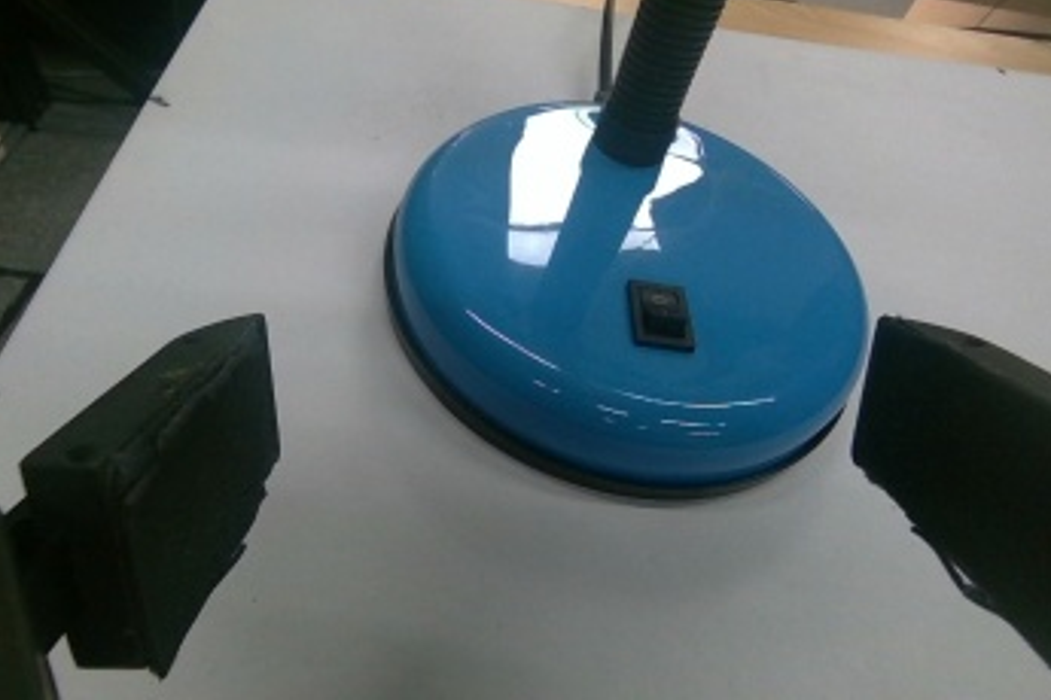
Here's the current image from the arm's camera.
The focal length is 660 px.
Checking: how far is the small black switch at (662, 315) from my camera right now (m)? 0.163
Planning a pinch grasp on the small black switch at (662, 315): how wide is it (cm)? 1.5
